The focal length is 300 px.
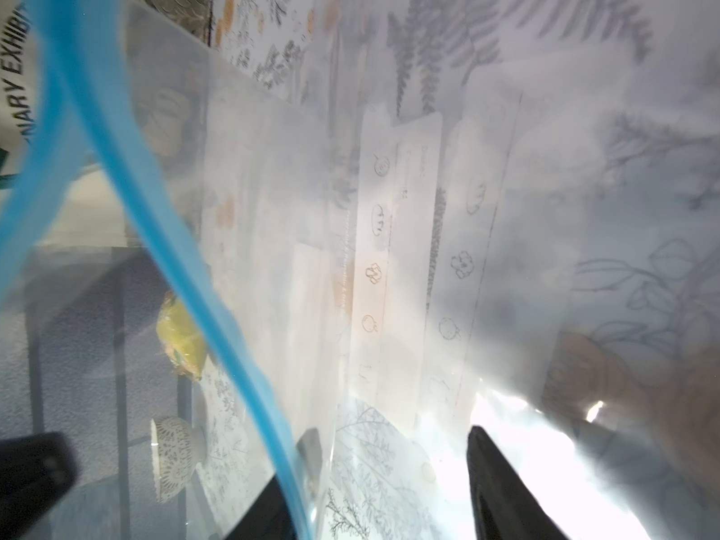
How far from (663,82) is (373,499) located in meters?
0.21

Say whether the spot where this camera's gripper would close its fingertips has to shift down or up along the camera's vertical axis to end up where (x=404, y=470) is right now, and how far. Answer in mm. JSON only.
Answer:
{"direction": "down", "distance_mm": 43}

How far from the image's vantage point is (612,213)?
0.267ft

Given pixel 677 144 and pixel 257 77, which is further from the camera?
pixel 257 77

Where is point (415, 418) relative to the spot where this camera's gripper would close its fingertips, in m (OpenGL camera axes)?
(0.017, -0.016, -0.050)

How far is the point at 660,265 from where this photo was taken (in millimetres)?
73

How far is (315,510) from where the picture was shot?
220 millimetres

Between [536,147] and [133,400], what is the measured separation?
697 mm

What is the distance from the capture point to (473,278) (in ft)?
0.39

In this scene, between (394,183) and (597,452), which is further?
(394,183)

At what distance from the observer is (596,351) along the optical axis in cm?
8.5

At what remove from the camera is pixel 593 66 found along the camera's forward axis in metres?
0.09

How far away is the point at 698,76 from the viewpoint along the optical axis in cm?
6.7

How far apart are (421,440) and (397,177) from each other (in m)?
0.12

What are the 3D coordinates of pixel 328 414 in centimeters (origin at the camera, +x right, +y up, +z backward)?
(-2.0, -9.1, -20.6)

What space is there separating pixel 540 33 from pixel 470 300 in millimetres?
90

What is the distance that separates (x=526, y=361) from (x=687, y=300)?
0.05 m

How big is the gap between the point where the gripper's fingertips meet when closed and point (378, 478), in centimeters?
9.2

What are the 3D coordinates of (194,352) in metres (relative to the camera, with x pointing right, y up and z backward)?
(-0.214, -0.100, -0.418)

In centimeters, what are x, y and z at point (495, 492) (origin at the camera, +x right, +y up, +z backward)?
(3.2, -4.9, -6.7)

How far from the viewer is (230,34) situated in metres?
0.35

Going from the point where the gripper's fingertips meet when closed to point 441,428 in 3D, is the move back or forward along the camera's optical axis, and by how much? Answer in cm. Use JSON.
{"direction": "forward", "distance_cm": 3.7}

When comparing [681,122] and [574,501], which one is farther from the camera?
[574,501]

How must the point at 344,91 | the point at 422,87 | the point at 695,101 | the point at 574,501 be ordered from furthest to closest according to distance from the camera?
the point at 344,91 → the point at 422,87 → the point at 574,501 → the point at 695,101

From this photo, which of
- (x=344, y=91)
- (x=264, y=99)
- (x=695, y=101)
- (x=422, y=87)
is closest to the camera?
(x=695, y=101)

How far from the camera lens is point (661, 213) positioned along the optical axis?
7.3cm

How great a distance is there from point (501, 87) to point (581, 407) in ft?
0.35
